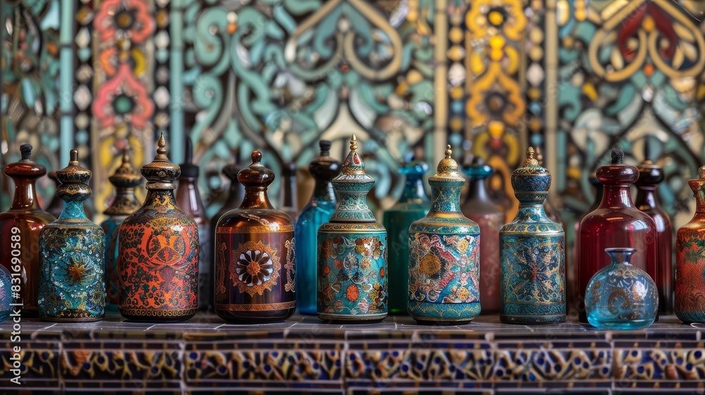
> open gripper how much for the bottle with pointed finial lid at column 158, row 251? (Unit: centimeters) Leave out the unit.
7.2
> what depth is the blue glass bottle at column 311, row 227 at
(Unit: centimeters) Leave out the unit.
122.7
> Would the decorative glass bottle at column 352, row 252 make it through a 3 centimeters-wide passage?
no
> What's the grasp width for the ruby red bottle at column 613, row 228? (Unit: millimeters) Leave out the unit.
72
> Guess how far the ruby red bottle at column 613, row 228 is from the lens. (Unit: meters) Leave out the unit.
1.141
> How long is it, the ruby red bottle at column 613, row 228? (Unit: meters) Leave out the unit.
0.163
